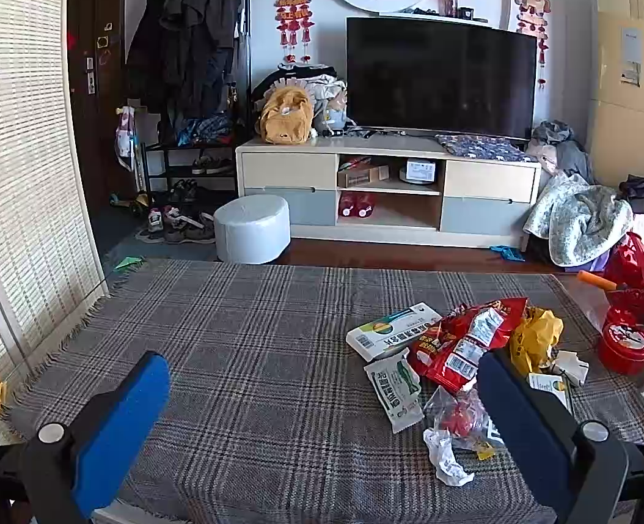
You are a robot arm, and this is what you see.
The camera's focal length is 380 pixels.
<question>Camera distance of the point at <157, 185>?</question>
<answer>~2278 mm.</answer>
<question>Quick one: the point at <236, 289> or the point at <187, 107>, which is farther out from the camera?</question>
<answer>The point at <187, 107>.</answer>
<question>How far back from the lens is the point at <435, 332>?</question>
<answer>~539 mm.</answer>
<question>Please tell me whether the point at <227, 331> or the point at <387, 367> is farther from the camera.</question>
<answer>The point at <227, 331>.</answer>
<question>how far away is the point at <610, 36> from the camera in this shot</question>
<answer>~1265 mm.</answer>
